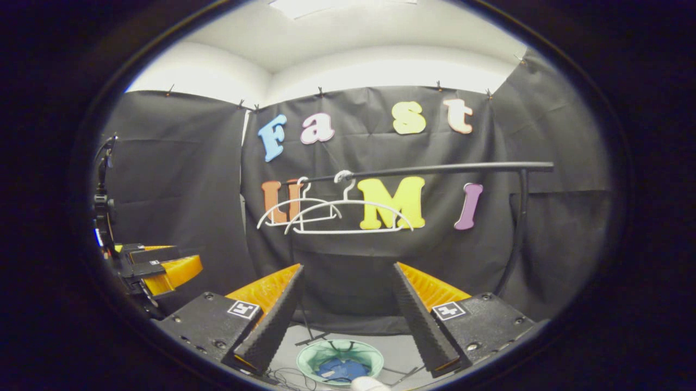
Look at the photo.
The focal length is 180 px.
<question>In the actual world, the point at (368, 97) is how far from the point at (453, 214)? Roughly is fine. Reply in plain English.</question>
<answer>The segment joining the point at (368, 97) and the point at (453, 214) has a length of 0.92 meters.</answer>
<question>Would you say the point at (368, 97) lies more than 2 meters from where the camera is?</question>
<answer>nope</answer>
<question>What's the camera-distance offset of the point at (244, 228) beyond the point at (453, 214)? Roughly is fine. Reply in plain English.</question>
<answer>The camera's distance to the point at (244, 228) is greater than its distance to the point at (453, 214) by 0.26 meters.</answer>
